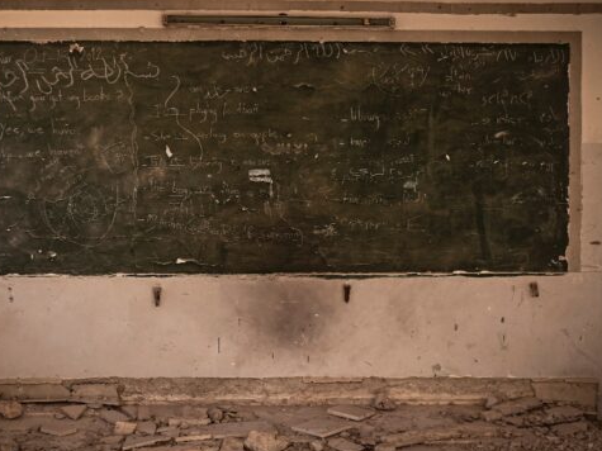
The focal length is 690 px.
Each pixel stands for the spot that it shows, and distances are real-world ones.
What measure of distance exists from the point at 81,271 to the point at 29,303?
432mm

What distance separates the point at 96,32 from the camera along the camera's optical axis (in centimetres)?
473

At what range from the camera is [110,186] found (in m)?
4.81

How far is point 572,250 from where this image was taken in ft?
16.5

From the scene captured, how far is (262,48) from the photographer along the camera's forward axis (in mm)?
4836

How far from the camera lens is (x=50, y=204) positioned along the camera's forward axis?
15.7 feet

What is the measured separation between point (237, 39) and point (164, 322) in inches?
81.4

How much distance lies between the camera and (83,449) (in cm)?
422

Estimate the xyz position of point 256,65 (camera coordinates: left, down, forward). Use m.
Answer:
(0.31, -1.13, 4.84)

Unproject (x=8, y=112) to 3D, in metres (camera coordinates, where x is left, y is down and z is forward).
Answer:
(2.05, -0.80, 4.74)

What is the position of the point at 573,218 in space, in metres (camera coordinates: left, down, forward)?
(-1.95, -0.05, 5.03)

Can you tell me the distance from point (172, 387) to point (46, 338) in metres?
0.96

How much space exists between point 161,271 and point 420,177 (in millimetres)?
1957

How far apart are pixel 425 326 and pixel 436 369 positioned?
32 cm

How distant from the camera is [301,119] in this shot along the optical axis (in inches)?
192

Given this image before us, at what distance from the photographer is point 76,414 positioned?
4625 mm

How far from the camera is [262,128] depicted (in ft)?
15.9

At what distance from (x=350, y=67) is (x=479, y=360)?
7.52 ft
